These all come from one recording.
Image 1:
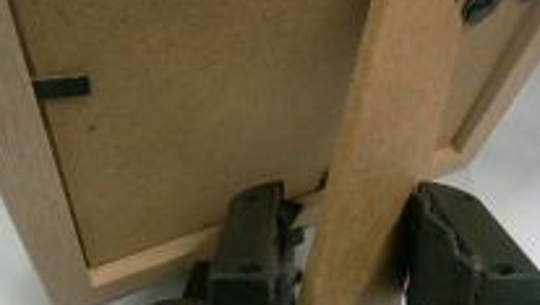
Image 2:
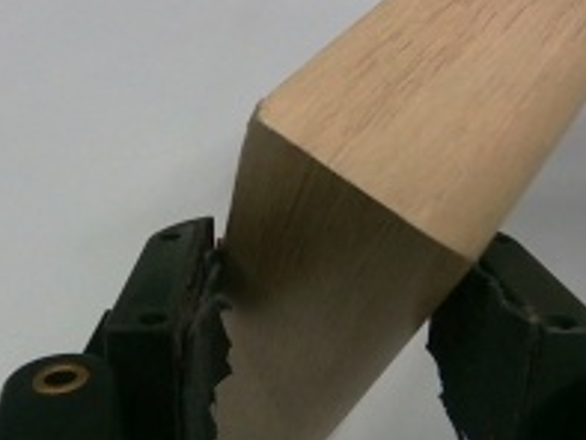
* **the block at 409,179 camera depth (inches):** 3.0
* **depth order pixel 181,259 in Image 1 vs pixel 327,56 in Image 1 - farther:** pixel 181,259 in Image 1
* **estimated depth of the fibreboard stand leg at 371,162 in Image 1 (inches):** 3.1
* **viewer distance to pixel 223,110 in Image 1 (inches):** 3.7
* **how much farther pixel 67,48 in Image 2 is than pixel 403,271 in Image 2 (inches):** 7.8
